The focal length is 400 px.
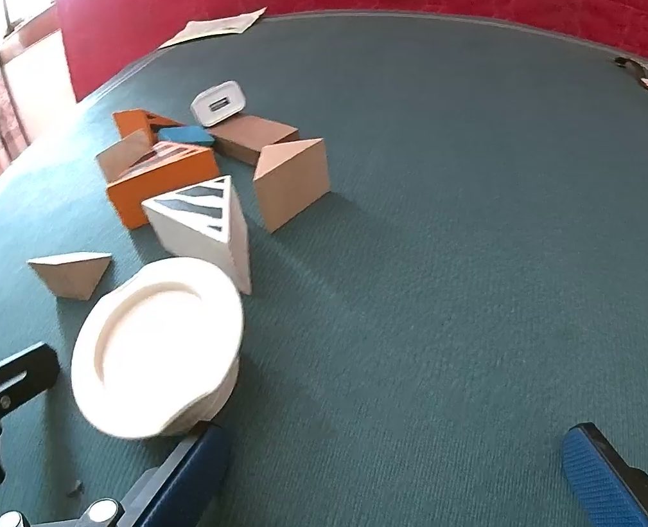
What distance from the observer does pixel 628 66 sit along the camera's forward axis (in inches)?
12.78

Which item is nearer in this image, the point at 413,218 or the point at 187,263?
the point at 187,263

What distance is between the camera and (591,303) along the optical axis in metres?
0.13

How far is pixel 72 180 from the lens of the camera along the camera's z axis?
25.2 cm

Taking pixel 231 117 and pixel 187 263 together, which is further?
pixel 231 117

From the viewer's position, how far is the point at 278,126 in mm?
214

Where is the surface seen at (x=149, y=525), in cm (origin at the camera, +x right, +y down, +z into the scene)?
(-4.0, 5.2, 6.4)

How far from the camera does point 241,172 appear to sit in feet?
0.69

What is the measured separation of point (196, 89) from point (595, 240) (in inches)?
13.18

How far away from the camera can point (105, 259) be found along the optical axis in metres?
0.17

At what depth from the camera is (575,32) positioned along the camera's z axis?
41.5 centimetres

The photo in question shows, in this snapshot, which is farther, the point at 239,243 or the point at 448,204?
the point at 448,204

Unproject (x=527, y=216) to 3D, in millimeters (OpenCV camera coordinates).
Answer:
(91, -23, 163)

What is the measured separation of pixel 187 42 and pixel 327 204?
18.59 inches

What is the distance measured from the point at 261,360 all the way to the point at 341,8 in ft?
1.89

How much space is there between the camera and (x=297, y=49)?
0.37 metres

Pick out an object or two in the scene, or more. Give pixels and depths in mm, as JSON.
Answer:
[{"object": "white striped wedge", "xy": [207, 227], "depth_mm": 137}, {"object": "dish", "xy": [155, 345], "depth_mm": 118}]
